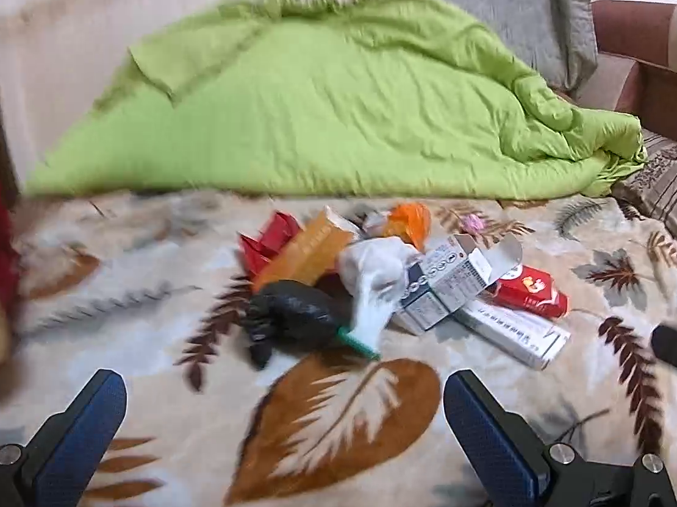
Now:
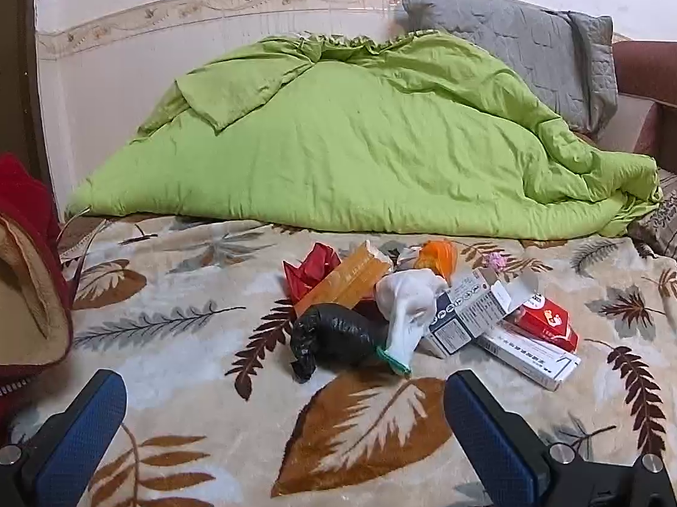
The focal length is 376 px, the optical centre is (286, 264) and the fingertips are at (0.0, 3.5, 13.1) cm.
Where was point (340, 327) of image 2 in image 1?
[297, 308]
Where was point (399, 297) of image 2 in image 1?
[363, 271]
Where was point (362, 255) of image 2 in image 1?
[322, 224]
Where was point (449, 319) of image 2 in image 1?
[422, 293]
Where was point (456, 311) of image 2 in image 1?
[430, 283]
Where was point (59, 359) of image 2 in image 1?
out of view
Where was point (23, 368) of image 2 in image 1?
out of view
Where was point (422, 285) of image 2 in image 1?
[390, 256]
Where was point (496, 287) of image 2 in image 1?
[474, 256]
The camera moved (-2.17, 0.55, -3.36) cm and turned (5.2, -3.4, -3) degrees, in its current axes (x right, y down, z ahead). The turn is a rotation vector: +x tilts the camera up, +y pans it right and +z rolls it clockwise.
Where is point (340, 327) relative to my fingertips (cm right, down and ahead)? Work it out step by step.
In image 1: (297, 308)
Lens distortion: small
Corrected for the turn = (297, 308) rotated by (-5.2, 3.4, 3) degrees = (316, 344)
Parallax in x = 316 - 340 = -24 px
Pixels from centre = 316 - 286 = 30 px
Depth = (focal length * move right - pixels from centre * move ahead) / parallax = (376 * (-2.17) - 30 * (-3.36)) / (-24) = (-815.92 - (-100.8)) / (-24) = -715.12 / (-24) = 29.8 cm
Right of the camera ~ 4.4 cm
Down from the camera ~ 5.1 cm
From the fingertips = (right, down, depth) - fingertips = (4.4, 5.1, 29.8) - (0.0, 3.5, 13.1) = (4.4, 1.6, 16.7) cm
Between the fingers? no
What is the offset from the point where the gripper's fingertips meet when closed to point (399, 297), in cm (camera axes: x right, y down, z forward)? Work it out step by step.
In image 1: (363, 271)
Lens distortion: too large to triangulate
Estimated depth ~ 29.2 cm
Right of the camera ~ 9.1 cm
Down from the camera ~ 2.6 cm
From the fingertips = (right, down, depth) - fingertips = (9.1, 2.6, 29.2) - (0.0, 3.5, 13.1) = (9.1, -0.9, 16.1) cm
Between the fingers? no
